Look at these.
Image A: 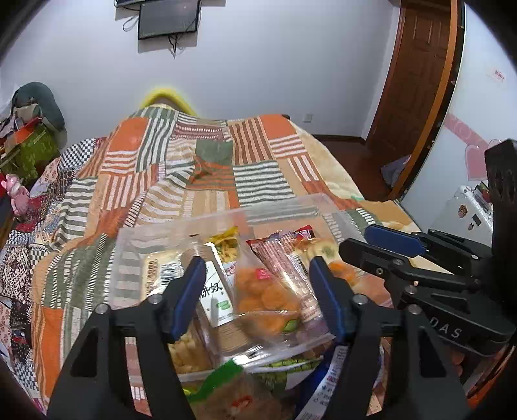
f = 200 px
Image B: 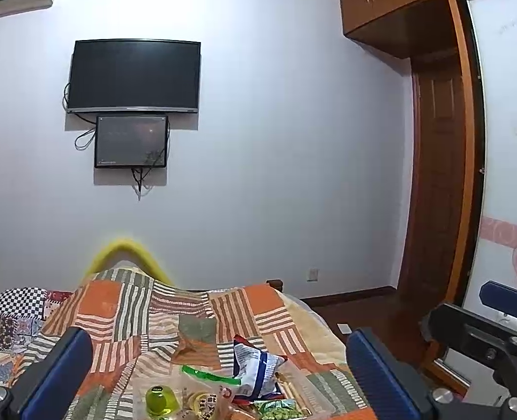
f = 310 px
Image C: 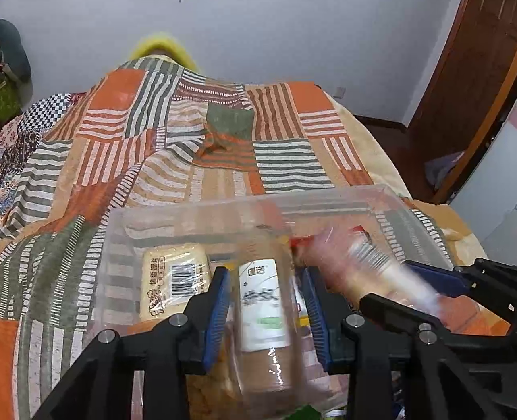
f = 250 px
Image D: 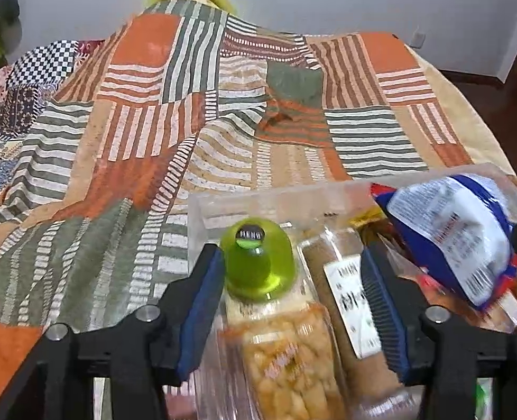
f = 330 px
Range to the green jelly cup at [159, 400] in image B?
The distance from the camera to the green jelly cup at [159, 400] in image B is 34.7 cm.
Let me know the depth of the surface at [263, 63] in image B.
The surface at [263, 63] in image B appears at a camera distance of 179.4 cm.
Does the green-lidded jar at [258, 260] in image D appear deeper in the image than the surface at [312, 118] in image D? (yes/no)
No
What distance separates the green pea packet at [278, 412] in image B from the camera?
The distance from the camera to the green pea packet at [278, 412] in image B comes out to 32.4 cm.
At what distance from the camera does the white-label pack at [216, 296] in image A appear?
Relative to the camera, the white-label pack at [216, 296] in image A sits at a depth of 15.9 cm.
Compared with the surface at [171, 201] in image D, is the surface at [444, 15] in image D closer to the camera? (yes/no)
No
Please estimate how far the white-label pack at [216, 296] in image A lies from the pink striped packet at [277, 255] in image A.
The Euclidean distance from the white-label pack at [216, 296] in image A to the pink striped packet at [277, 255] in image A measures 7.5 cm.
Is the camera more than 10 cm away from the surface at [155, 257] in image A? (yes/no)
Yes
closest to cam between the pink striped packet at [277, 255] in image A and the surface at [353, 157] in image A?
Depth-wise, of the pink striped packet at [277, 255] in image A and the surface at [353, 157] in image A, the nearer is the pink striped packet at [277, 255] in image A.
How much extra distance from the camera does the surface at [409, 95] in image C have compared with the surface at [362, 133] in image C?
Behind the surface at [362, 133] in image C, at a greater camera distance, sits the surface at [409, 95] in image C, by 122.1 cm.
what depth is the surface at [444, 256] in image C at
Seen from the camera, the surface at [444, 256] in image C lies at a depth of 24.8 cm.
